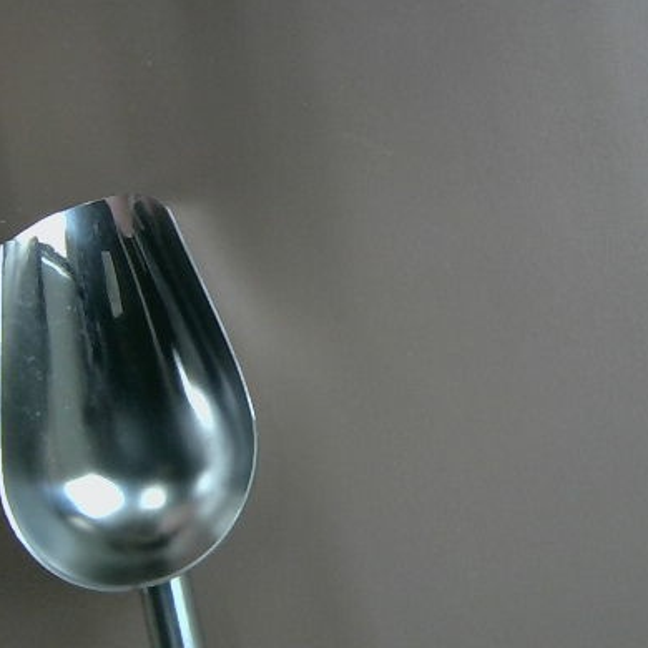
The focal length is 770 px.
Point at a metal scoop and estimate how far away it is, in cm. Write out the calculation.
Position in the image: (125, 439)
Opposite edges: (125, 196), (125, 589)
Size in pixels = 589 - 196 = 393 px
Actual size ≈ 14.8 cm
Distance from the camera = focal length × actual size / size in pixels = 770 × 14.8 / 393 = 29.0 cm
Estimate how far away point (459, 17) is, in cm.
31.5
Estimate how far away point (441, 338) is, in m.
0.32
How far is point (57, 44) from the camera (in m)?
0.32
